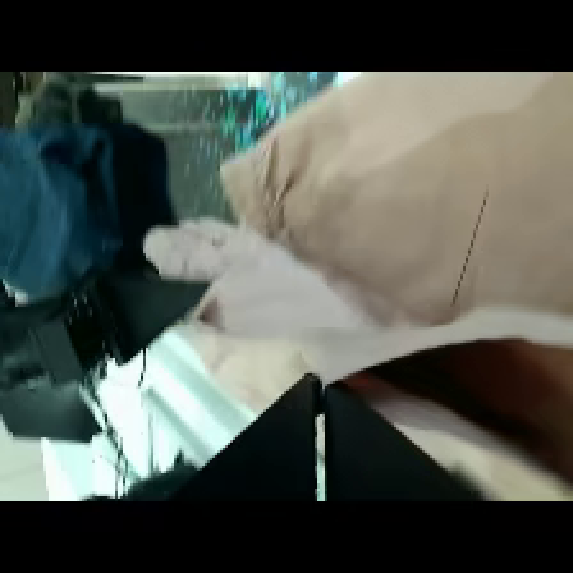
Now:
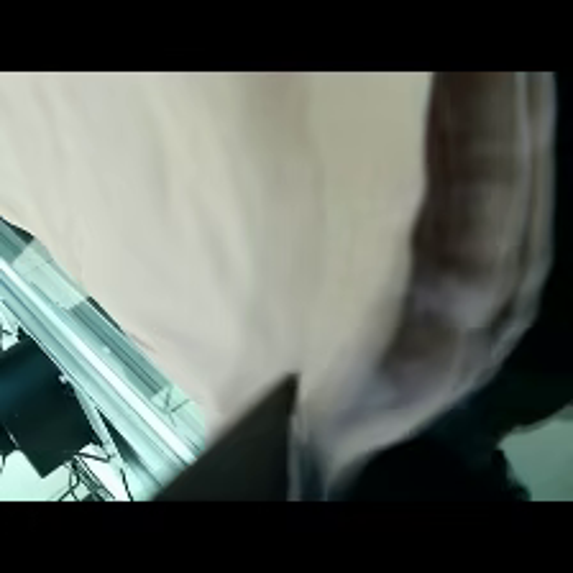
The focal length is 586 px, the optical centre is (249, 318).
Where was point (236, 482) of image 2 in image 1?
on the gripper
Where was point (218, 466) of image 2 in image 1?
on the gripper
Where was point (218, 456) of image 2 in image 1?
on the gripper
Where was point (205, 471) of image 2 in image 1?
on the gripper
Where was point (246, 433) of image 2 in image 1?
on the gripper
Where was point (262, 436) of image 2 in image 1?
on the gripper
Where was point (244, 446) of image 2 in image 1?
on the gripper
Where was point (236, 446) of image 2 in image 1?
on the gripper
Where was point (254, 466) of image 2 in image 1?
on the gripper
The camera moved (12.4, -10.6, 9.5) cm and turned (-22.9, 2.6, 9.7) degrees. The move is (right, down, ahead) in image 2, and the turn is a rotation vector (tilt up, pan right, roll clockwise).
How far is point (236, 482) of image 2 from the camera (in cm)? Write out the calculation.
Match in image 1: it moves with the camera, so can't triangulate
Depth by eye ≈ 10.4 cm
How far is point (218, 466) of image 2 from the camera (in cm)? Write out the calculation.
Match in image 1: it moves with the camera, so can't triangulate
Depth by eye ≈ 10.9 cm
